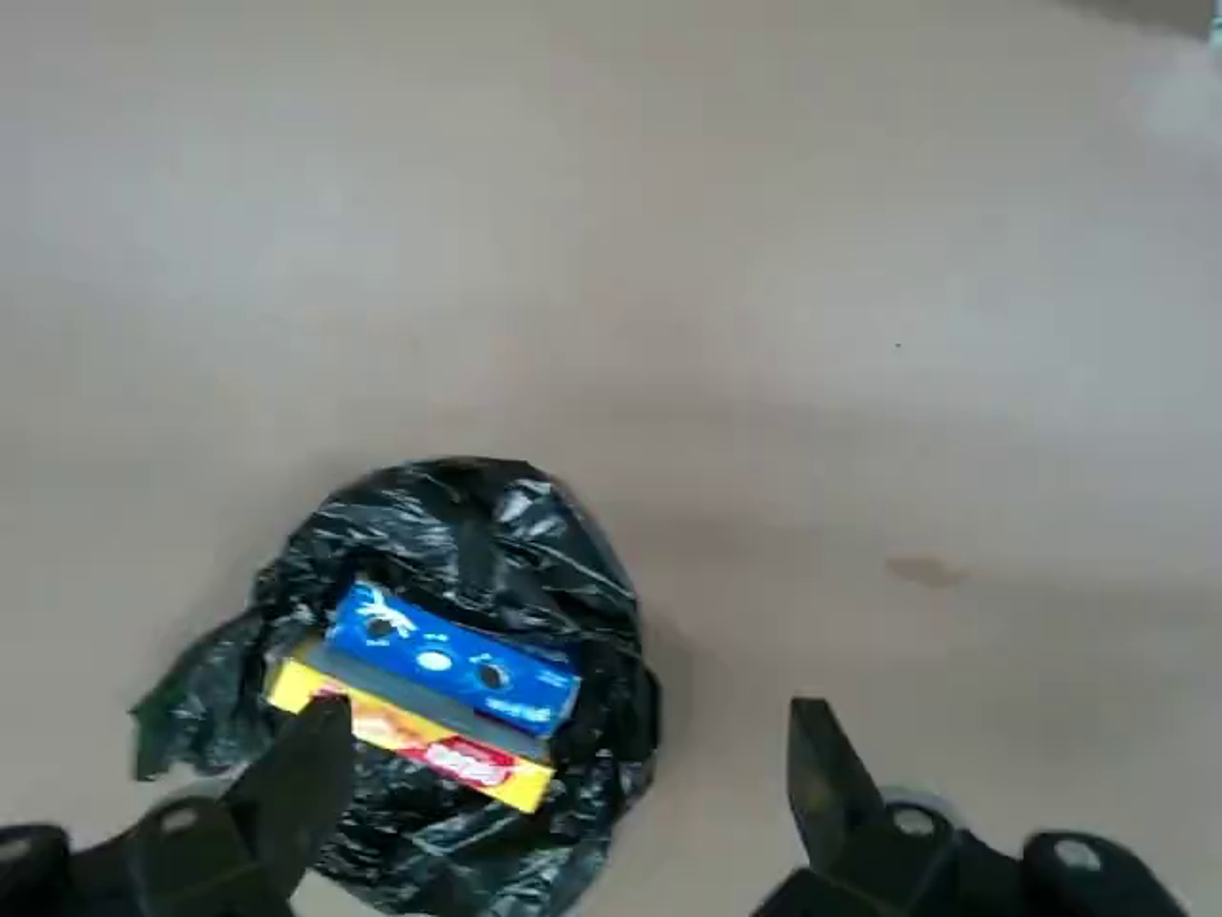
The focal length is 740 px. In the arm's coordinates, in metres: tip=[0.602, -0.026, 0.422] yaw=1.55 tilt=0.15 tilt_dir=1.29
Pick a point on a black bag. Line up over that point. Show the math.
Black bag: at (485, 535)
Spot straight below the gripper: (535, 445)
Error right in the picture ≈ -0.035 m
Error up in the picture ≈ -0.045 m
Picture right, in the arm's axes = (cos(yaw), sin(yaw)) = (cos(1.55), sin(1.55)) = (0.021, 1.000)
Picture up, in the arm's axes = (-sin(yaw), cos(yaw)) = (-1.000, 0.021)
Move = error right * picture right + error up * picture up = -0.035 * (0.021, 1.000) + (-0.045) * (-1.000, 0.021) = (0.044, -0.036) m
Target = tip + move = (0.602, -0.026) + (0.044, -0.036) = (0.646, -0.062) m
Distance to move = sqrt(0.044^2 + (-0.036)^2) = 0.057 m
Lined up before the move (within 0.02 m)? 0.057 >= 0.02, so no
